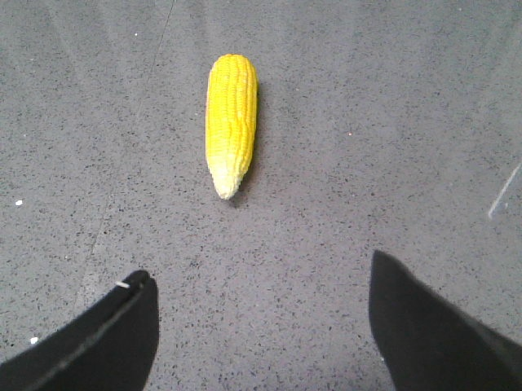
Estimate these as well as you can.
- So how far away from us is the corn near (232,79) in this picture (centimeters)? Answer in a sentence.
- From the viewpoint of this photo, the corn near (232,79) is 39.8 centimetres away.
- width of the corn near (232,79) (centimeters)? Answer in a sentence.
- From the image, the width of the corn near (232,79) is estimated at 4.5 centimetres.
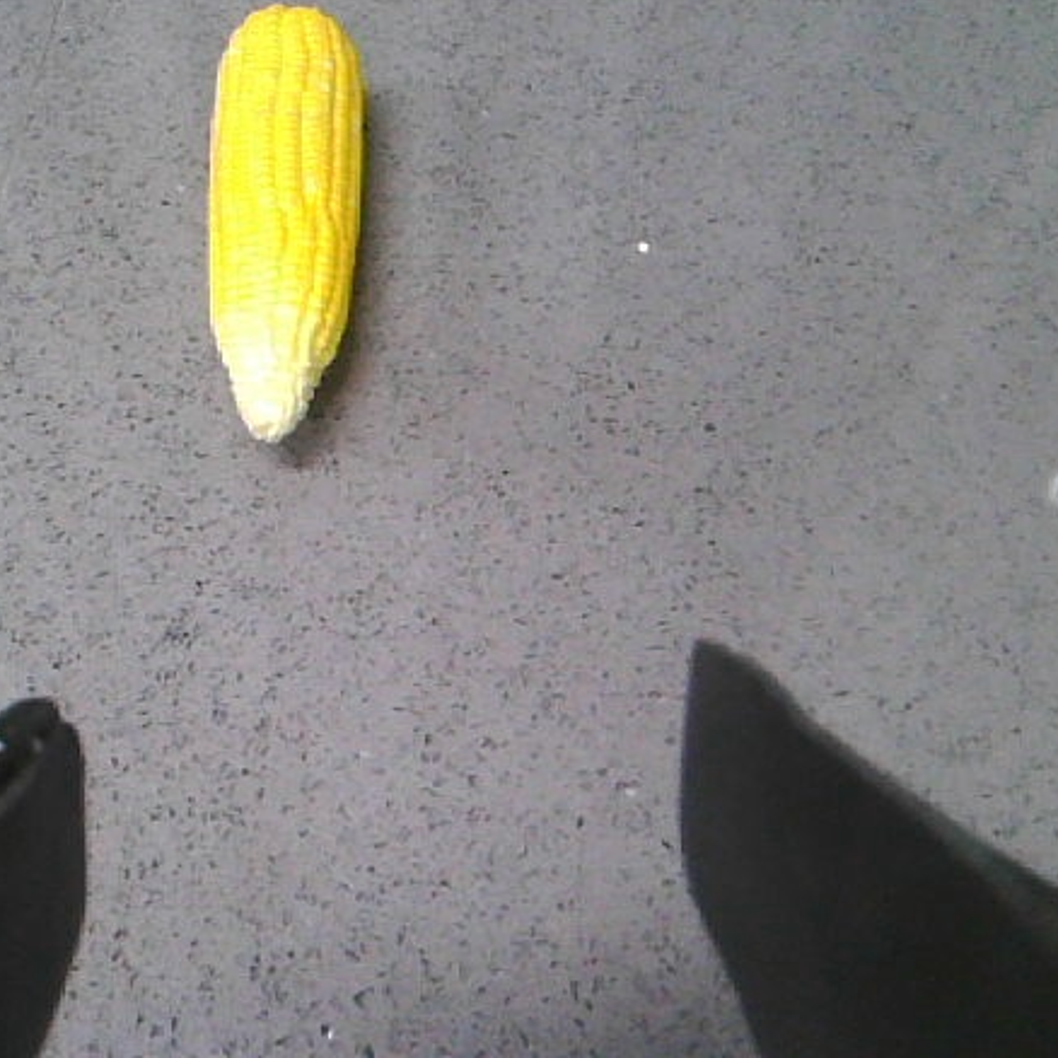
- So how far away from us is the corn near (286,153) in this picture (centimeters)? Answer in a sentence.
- From the viewpoint of this photo, the corn near (286,153) is 37.1 centimetres away.
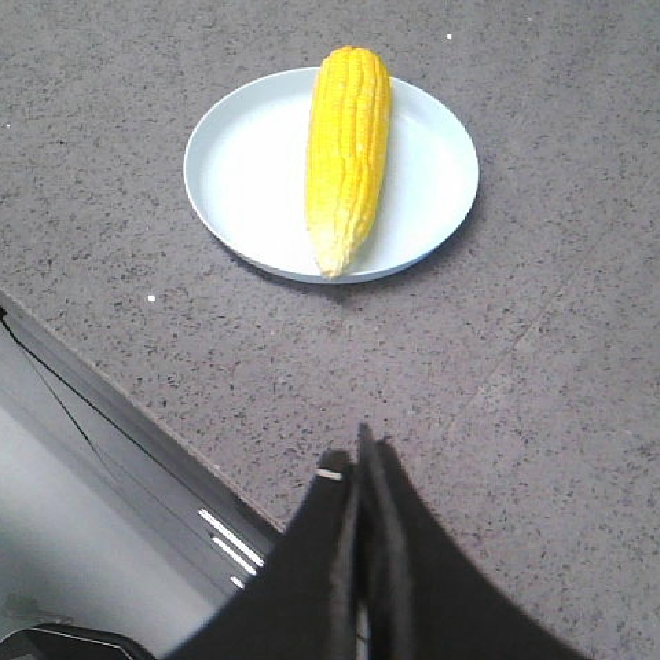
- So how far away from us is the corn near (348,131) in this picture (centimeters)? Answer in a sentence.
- From the viewpoint of this photo, the corn near (348,131) is 39.7 centimetres away.
